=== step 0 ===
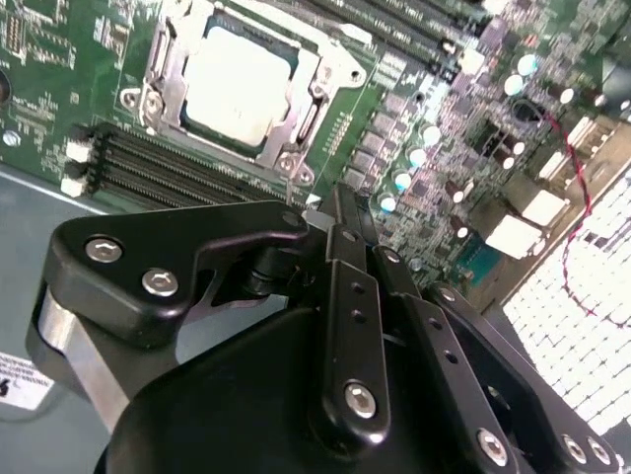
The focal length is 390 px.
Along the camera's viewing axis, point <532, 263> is 19 cm out.
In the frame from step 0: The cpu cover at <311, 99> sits 18 cm from the camera.
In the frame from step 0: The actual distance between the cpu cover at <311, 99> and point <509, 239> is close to 12 cm.
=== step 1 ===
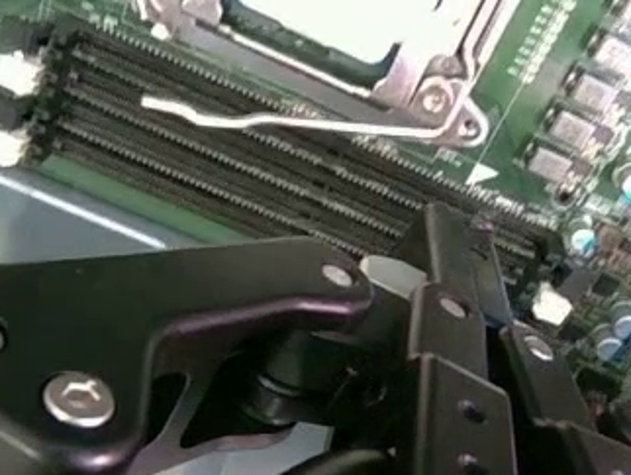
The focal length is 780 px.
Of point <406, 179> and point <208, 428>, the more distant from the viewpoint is point <406, 179>.
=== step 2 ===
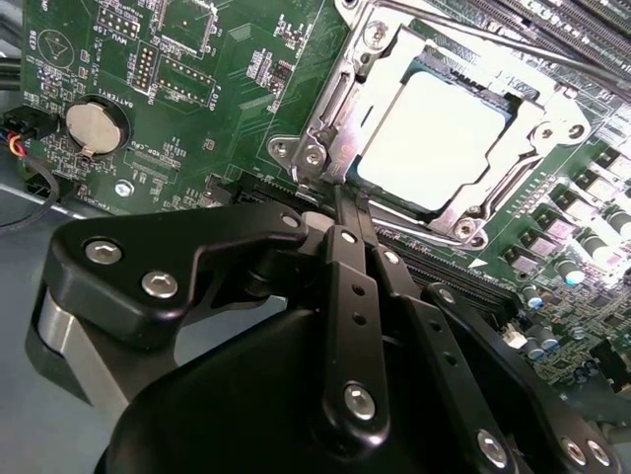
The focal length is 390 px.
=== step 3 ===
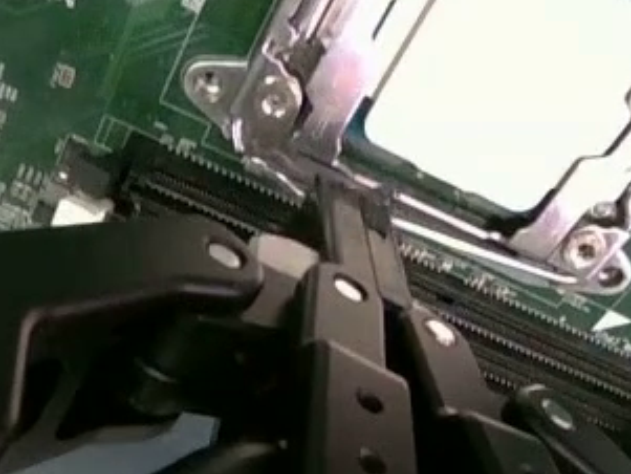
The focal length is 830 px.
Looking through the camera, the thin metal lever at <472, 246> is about 17 cm away.
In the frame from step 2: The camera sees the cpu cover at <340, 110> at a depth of 14 cm.
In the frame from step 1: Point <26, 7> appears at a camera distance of 20 cm.
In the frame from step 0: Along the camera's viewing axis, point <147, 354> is 7 cm out.
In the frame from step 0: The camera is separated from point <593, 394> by 14 cm.
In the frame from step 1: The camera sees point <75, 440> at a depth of 7 cm.
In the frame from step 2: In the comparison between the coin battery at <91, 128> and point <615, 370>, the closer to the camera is the coin battery at <91, 128>.
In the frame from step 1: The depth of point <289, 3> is 18 cm.
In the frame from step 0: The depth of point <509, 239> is 19 cm.
